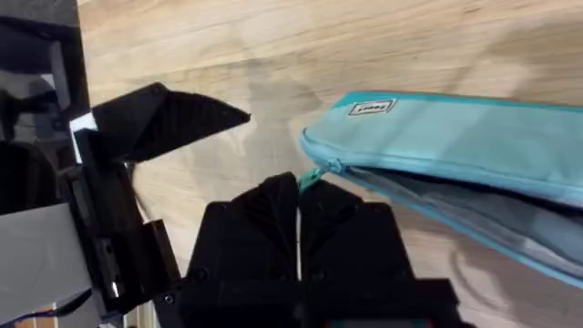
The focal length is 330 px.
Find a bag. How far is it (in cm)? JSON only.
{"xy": [470, 158], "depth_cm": 18.3}
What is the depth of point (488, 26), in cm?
24.4
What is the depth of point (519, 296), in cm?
25.6
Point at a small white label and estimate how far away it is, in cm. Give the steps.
Pixel: (373, 107)
Opposite edges: (352, 109), (393, 105)
Size in pixels = sqrt((393 - 352)**2 + (109 - 105)**2) = 41 px
Physical size ~ 3.1 cm
Depth = focal length * physical size / size in pixels = 330 * 3.1 / 41 = 25.0 cm
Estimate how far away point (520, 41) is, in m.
0.23
